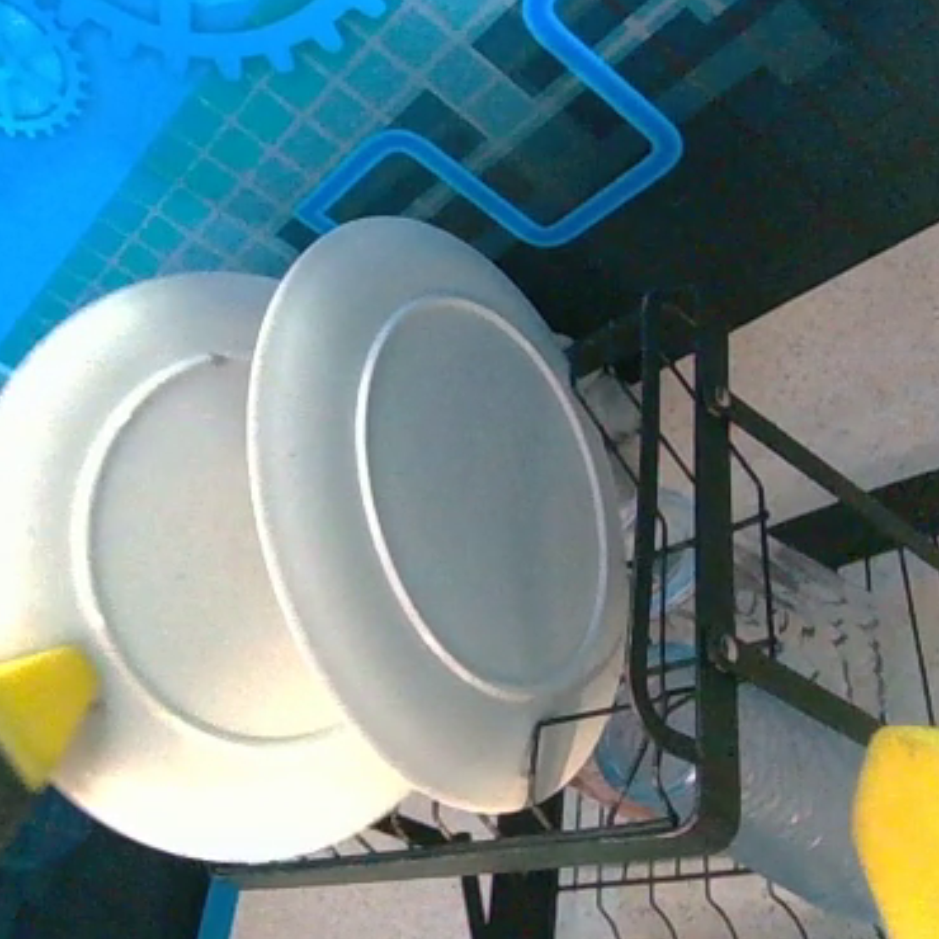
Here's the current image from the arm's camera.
L/R offset to the held plate located at [138, 605] from the tips in centimetres? 6.4 centimeters to the left
What is the forward (approach-axis) distance from the jaw tips to the held plate located at [138, 605] in centimetres? 17.5 centimeters
